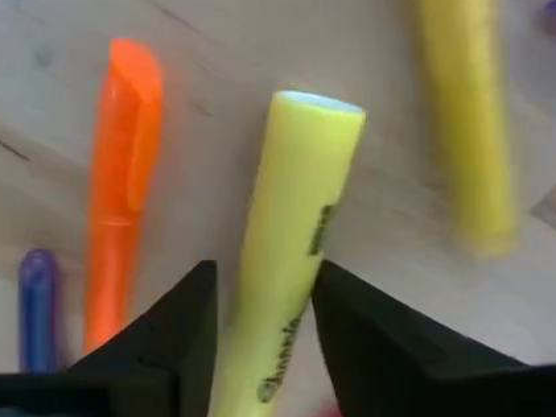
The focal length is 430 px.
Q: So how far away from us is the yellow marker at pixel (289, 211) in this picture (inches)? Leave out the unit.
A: 3.3
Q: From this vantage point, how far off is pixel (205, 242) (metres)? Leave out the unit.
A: 0.104
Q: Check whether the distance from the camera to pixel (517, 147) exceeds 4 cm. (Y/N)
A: Y.
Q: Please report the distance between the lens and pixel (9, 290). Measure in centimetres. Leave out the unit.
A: 11.0
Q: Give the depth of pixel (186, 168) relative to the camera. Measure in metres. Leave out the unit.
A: 0.096
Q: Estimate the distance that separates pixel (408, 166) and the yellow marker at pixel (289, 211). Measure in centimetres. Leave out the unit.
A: 3.0
